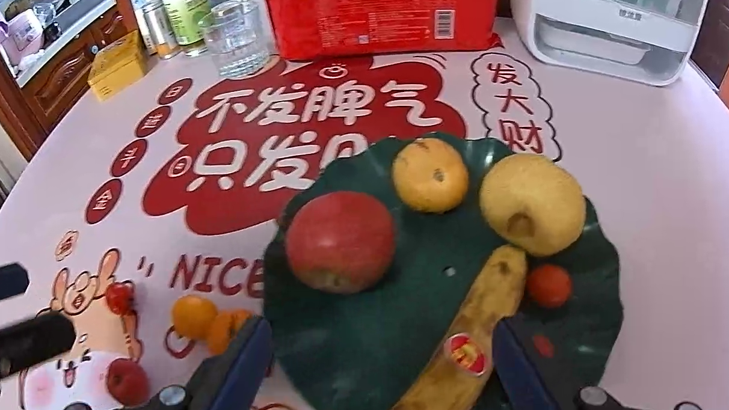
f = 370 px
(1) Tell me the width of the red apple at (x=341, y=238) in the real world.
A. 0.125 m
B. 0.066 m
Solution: B
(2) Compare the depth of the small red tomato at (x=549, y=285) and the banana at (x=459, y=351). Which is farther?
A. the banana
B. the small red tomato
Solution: B
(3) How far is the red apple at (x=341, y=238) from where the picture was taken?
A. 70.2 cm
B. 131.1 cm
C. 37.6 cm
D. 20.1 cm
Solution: D
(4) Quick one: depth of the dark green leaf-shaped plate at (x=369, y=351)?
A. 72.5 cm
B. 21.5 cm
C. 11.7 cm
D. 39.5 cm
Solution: B
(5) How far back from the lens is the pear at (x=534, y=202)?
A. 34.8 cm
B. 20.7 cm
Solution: B
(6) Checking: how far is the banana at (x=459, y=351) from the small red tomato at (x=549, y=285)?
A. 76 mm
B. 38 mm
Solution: A
